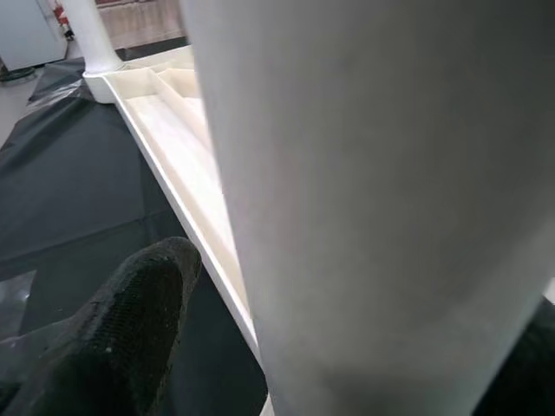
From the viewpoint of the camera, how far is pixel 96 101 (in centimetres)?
49.5

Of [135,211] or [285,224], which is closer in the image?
[285,224]

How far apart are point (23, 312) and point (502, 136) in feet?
0.936

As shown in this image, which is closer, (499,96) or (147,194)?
(499,96)

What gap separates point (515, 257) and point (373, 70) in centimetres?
2.7

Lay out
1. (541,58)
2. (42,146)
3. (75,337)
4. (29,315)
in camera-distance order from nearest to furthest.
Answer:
(541,58) < (75,337) < (29,315) < (42,146)

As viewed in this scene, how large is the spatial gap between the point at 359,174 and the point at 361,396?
0.158ft

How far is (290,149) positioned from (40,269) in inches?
11.36

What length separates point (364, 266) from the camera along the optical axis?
0.042 m

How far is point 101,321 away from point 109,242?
0.772 ft

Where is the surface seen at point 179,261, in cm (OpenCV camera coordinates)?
(-2.4, 1.3, 8.6)

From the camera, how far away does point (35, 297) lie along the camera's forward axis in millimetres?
242

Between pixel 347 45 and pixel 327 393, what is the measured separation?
60mm

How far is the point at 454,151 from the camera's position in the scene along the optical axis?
3.4cm

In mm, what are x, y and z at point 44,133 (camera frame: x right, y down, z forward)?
(-287, -91, 432)

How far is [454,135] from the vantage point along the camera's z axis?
1.29 inches

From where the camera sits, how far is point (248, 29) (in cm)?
3.9

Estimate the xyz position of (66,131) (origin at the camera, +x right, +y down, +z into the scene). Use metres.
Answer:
(-0.260, -0.093, 0.431)

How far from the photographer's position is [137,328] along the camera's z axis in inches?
2.61

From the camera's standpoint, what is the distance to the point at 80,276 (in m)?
0.252

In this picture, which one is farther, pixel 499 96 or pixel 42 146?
pixel 42 146

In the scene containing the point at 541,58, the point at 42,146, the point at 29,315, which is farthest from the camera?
the point at 42,146

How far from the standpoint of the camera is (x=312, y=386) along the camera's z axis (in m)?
0.067
